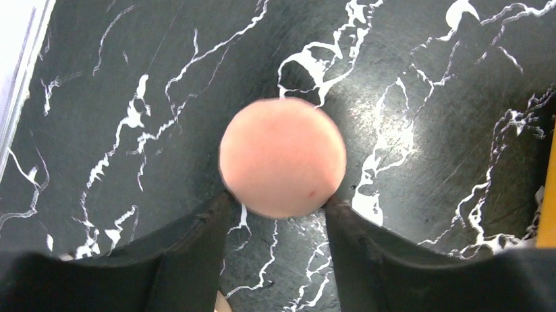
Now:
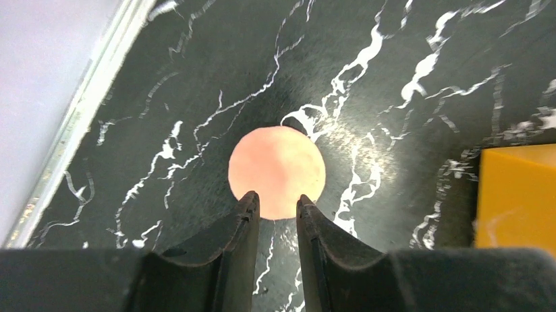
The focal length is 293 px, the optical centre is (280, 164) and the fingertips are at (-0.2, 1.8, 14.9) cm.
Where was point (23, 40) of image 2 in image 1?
out of view
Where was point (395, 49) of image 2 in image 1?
out of view
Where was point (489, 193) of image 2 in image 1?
out of view
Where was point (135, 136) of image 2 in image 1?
[89, 100]
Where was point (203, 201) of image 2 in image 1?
[185, 179]
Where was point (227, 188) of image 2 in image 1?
[214, 163]
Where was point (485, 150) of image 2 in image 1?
out of view
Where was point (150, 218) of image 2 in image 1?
[123, 203]
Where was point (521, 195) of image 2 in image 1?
out of view
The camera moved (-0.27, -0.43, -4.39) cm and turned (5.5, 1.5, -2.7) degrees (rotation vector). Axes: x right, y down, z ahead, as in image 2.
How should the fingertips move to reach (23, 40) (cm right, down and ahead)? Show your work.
Match in image 1: out of view, so can't triangulate
Depth by eye ≈ 14.9 cm
Right of the camera ≈ -13.3 cm
Down from the camera ≈ -6.4 cm
Offset = (right, down, depth) - fingertips = (-13.3, -6.4, 14.9) - (-0.2, 1.8, 14.9) = (-13.1, -8.2, 0.0) cm
Between the fingers? no
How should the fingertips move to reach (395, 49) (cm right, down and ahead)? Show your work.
Match in image 1: out of view, so can't triangulate
Depth by eye ≈ 16.8 cm
Right of the camera = (x - centre x) · depth / focal length = (395 - 280) · 16.8 / 293 = 6.6 cm
Down from the camera = (y - centre y) · depth / focal length = (49 - 164) · 16.8 / 293 = -6.6 cm
Offset = (right, down, depth) - fingertips = (6.6, -6.6, 16.8) - (-0.2, 1.8, 14.9) = (6.8, -8.4, 1.9) cm
Between the fingers? no
